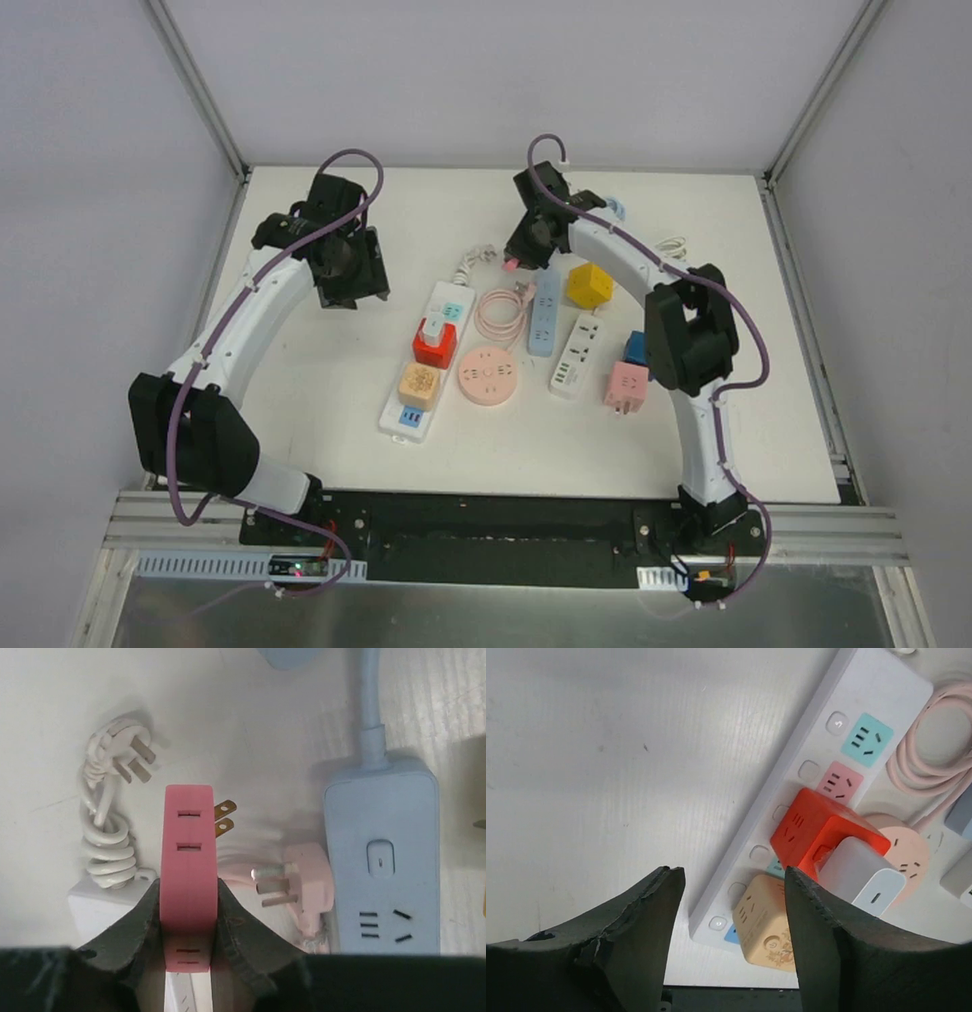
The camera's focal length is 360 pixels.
how far r the fingers from the pink plug at (188, 856)
[1] 1.6 inches
[2] 0.8 inches
[3] 3.4 inches
1
